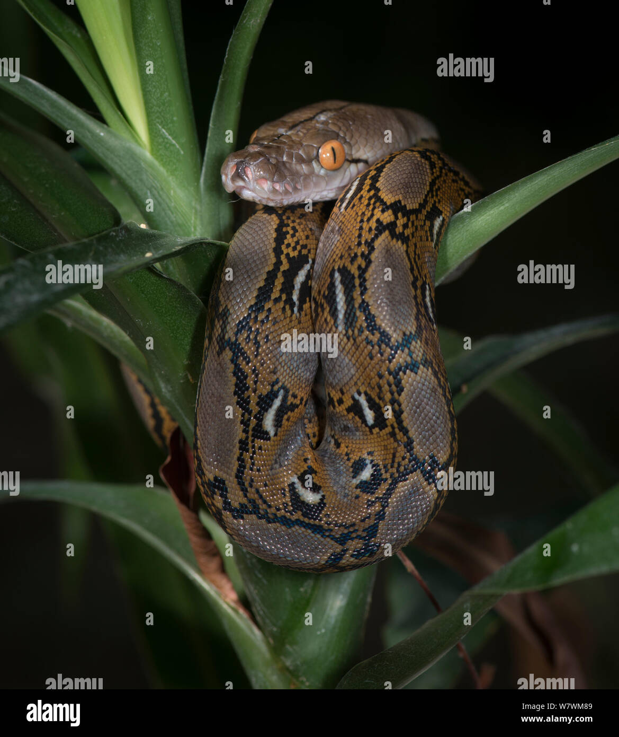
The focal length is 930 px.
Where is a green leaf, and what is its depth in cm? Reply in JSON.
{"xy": [170, 544], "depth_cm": 27.7}
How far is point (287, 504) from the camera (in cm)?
25.3
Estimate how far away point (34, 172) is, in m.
0.219
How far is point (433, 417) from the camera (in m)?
0.254
